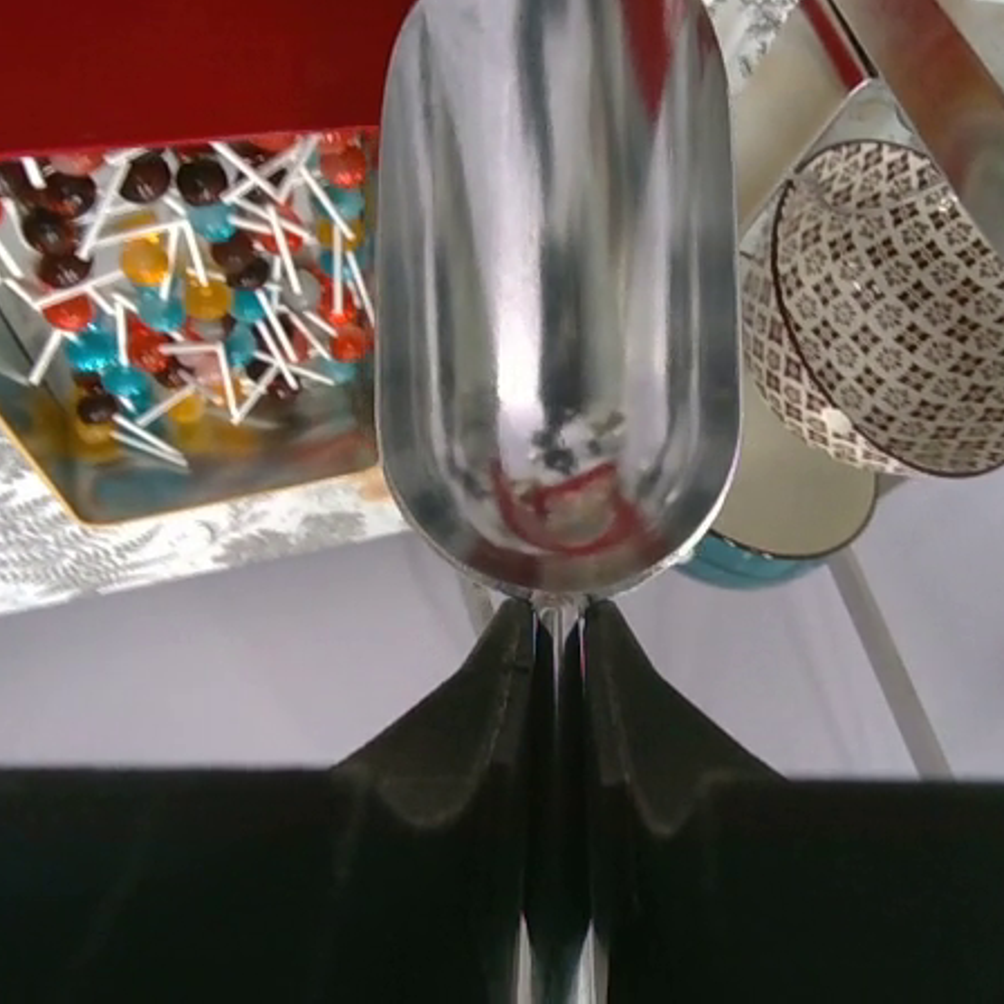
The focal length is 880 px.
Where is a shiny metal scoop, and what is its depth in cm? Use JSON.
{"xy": [559, 415], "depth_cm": 13.2}
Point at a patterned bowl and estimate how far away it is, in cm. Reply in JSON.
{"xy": [899, 344], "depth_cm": 33.4}
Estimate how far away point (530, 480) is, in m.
0.13
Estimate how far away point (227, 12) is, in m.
0.19
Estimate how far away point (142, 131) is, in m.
0.17
